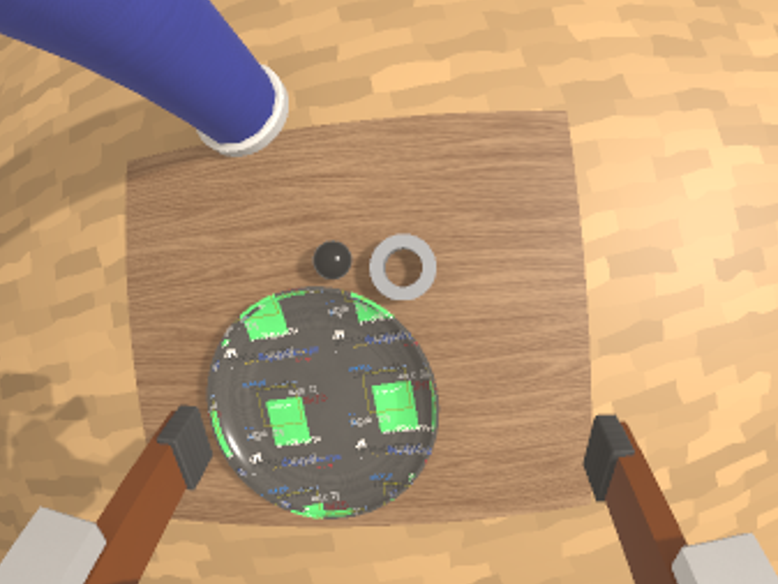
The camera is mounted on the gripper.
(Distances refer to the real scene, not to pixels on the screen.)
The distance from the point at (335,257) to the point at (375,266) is 33 mm.
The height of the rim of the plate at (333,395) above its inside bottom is 21 mm.
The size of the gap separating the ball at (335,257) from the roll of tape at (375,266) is 16 mm.
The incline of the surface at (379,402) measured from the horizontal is 0°.
